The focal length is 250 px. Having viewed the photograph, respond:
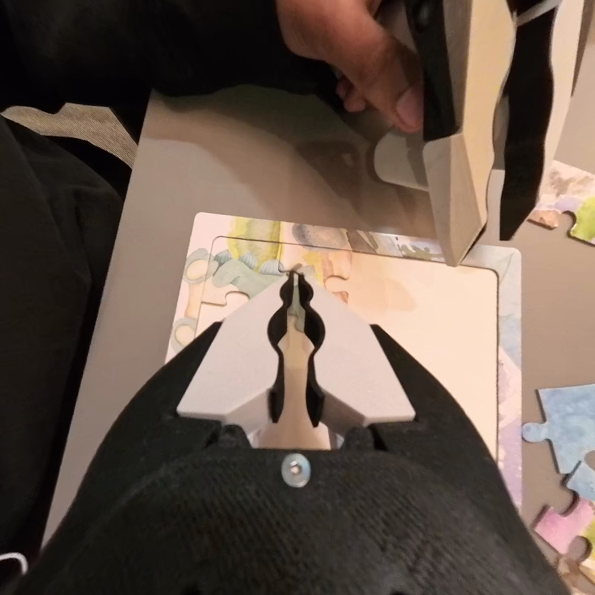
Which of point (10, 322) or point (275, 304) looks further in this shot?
point (10, 322)

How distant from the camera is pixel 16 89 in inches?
8.21

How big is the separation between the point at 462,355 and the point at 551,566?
126mm

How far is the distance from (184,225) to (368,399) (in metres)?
0.163

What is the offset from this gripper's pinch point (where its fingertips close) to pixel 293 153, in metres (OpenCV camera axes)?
(-0.003, -0.089, 0.026)

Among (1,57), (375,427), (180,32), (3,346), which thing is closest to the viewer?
(375,427)

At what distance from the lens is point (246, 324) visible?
9.4 cm

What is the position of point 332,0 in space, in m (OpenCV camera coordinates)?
(0.015, -0.125, 0.105)

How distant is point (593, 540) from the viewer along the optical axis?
0.439 ft

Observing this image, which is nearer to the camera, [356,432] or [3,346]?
[356,432]

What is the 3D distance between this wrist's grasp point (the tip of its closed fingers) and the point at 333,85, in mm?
143

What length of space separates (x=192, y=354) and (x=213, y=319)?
0.083 meters

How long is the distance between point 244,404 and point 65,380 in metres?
0.149

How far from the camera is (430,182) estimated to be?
0.363 ft

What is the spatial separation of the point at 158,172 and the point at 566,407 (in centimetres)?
30.2

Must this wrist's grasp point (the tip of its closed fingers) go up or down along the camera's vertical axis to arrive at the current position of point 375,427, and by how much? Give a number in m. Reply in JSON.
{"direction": "down", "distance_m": 0.047}

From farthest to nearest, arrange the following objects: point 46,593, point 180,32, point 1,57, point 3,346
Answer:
point 1,57 > point 180,32 > point 3,346 > point 46,593

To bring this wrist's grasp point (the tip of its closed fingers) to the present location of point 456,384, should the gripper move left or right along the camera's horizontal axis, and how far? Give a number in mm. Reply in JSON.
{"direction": "right", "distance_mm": 95}

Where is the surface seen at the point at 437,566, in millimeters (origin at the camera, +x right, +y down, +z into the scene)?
(22, 42, 39)

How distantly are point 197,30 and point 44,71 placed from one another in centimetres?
13.9

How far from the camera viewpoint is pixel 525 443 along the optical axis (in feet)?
0.473

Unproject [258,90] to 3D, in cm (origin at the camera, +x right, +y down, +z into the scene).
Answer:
(-3.0, -15.6, 18.8)

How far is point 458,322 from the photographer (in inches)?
6.15

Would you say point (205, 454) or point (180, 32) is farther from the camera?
point (180, 32)

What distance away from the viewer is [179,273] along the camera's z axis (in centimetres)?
16.8

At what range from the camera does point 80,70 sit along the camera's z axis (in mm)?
183

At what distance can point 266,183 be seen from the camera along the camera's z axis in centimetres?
17.6
